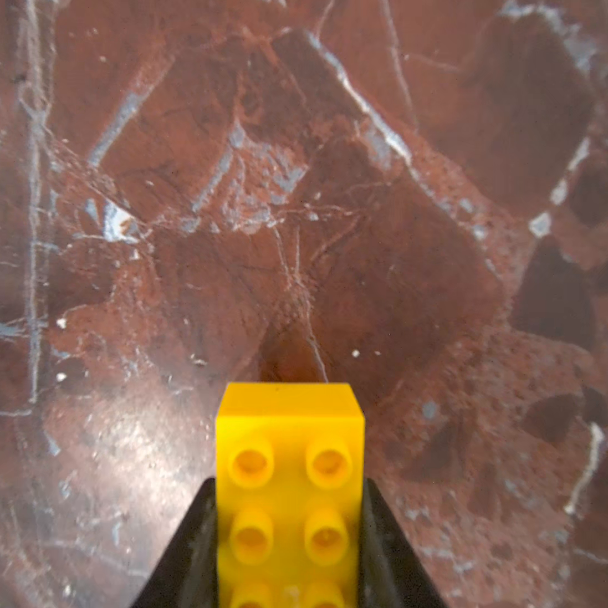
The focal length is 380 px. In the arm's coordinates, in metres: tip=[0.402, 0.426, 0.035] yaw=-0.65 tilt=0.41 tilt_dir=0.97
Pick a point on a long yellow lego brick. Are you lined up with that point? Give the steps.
Long yellow lego brick: pixel (290, 463)
Spot straight below the gripper: (287, 494)
Offset right in the picture: about 0.001 m
Offset up in the picture: about 0.016 m
Picture right, in the arm's axes = (cos(yaw), sin(yaw)) = (cos(-0.65), sin(-0.65)) = (0.796, -0.605)
Picture up, in the arm's axes = (-sin(yaw), cos(yaw)) = (0.605, 0.796)
Move = offset right * picture right + offset up * picture up = 0.001 * (0.796, -0.605) + 0.016 * (0.605, 0.796) = (0.010, 0.012) m
New position = tip + move = (0.402, 0.426) + (0.010, 0.012) = (0.412, 0.438) m
Length of the move = sqrt(0.010^2 + 0.012^2) = 0.016 m
Lined up (within 0.02 m)? 0.016 < 0.02, so yes
